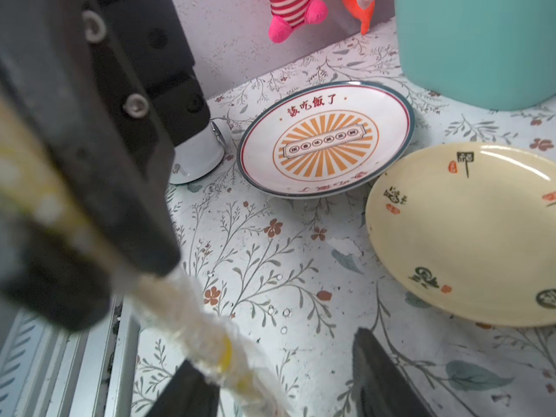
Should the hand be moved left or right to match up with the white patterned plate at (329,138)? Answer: right
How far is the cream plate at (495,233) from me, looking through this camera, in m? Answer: 0.211 meters
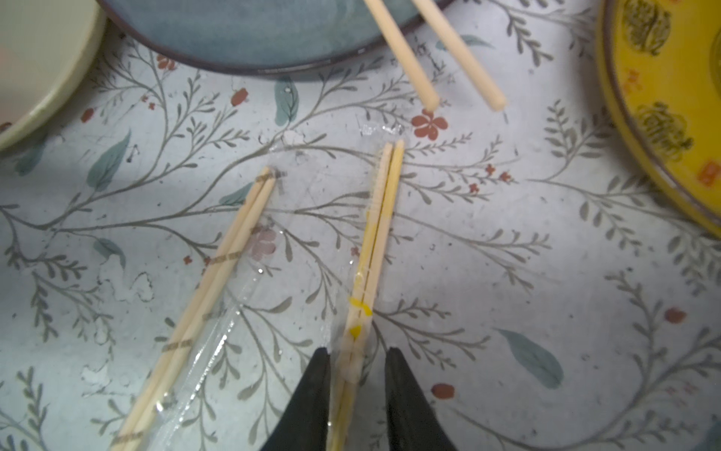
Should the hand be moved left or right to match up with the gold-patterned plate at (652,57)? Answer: right
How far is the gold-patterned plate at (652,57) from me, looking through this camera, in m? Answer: 0.100 meters
